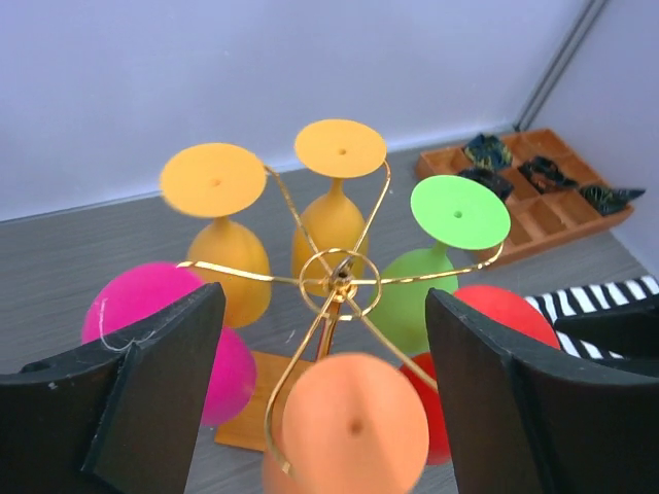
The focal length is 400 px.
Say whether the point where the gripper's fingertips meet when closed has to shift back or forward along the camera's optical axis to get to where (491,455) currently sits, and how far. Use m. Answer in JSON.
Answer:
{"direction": "back", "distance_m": 0.059}

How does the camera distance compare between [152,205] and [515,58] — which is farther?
[515,58]

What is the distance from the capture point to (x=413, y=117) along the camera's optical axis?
2.776 ft

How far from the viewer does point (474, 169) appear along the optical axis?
761 millimetres

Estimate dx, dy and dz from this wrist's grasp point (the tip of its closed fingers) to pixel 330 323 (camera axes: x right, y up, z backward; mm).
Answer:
(3, -38, -151)

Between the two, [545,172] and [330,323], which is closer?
[330,323]

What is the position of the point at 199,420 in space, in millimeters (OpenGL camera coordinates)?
(-40, -53, -124)

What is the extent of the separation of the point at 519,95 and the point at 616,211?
0.343 m

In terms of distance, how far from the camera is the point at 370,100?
76.5 cm

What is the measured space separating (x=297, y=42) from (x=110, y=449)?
2.144ft

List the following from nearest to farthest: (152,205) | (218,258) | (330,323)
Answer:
(330,323) → (218,258) → (152,205)

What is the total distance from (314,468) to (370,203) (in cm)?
61.4

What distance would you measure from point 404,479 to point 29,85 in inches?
24.98

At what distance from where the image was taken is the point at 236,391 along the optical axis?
13.13 inches

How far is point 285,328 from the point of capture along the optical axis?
595mm

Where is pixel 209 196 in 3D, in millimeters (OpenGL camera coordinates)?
(-82, 36, -276)

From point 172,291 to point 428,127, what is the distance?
0.779 metres

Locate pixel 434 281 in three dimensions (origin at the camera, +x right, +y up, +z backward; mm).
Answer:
(90, -28, -347)

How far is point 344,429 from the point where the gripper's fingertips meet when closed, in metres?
0.088

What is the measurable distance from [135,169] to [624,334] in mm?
705

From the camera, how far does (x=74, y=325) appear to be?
557mm

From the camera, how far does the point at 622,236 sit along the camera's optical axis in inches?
31.37

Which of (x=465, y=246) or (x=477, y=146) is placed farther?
(x=477, y=146)

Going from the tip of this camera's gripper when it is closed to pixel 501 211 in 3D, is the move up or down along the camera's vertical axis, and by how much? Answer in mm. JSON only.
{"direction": "up", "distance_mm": 45}

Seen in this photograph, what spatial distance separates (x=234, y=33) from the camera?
57.5cm

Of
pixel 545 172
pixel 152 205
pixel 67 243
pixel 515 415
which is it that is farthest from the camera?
pixel 545 172

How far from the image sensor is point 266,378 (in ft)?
1.733
